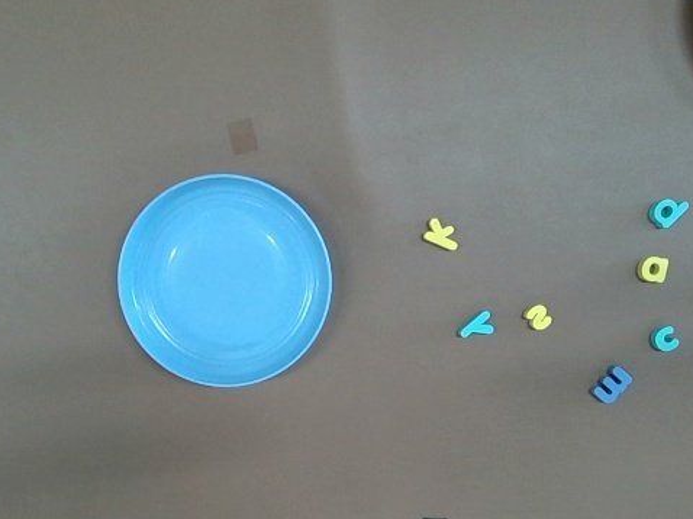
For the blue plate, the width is 19.8 cm.
